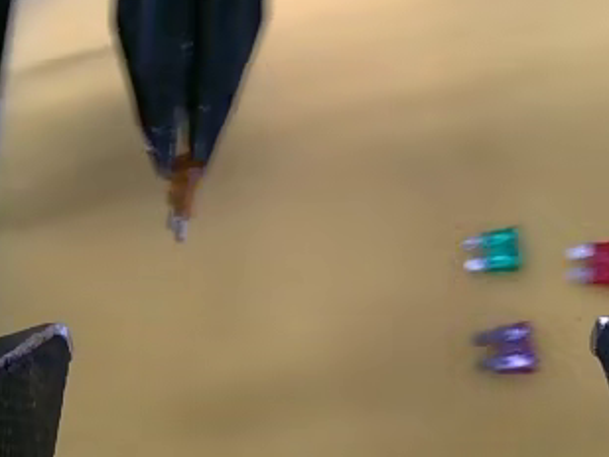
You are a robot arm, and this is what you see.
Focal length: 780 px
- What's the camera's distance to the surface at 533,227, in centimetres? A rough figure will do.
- 30 cm.
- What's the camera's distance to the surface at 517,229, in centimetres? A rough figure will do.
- 29 cm.
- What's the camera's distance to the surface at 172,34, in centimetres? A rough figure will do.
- 17 cm.
